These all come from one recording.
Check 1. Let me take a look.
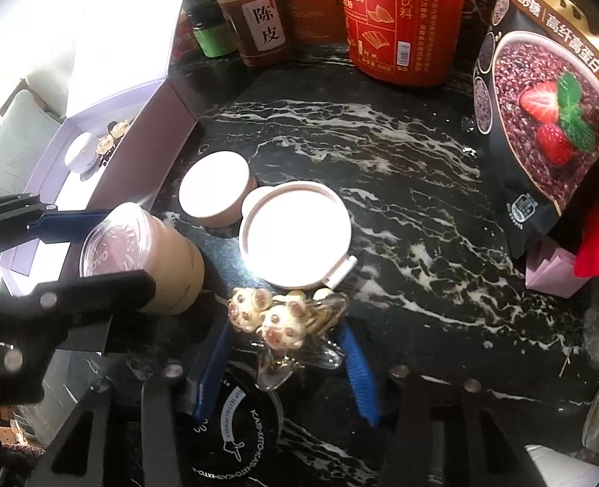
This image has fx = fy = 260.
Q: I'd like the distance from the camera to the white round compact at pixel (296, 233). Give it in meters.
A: 0.133 meters
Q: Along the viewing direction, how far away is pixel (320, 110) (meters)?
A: 0.188 meters
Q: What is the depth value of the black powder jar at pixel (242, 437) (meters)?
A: 0.089 meters
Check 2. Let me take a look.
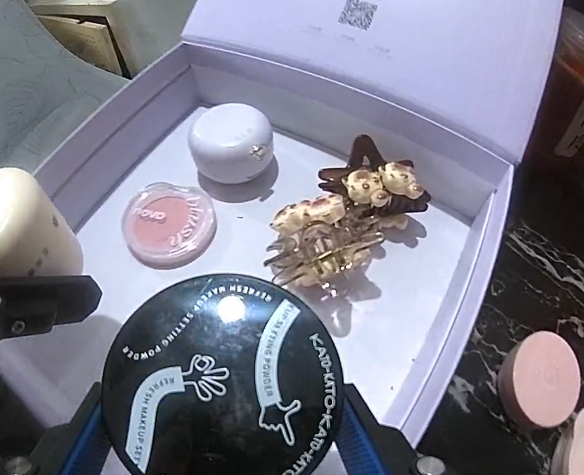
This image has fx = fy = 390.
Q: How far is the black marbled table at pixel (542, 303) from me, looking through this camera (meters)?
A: 0.205 meters
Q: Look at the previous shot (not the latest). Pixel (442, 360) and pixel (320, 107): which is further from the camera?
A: Pixel (320, 107)
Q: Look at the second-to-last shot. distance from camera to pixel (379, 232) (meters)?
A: 0.145 meters
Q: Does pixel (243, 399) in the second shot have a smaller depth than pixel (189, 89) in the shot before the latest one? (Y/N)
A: Y
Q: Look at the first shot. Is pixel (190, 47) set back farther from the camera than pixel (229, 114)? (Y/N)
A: Y
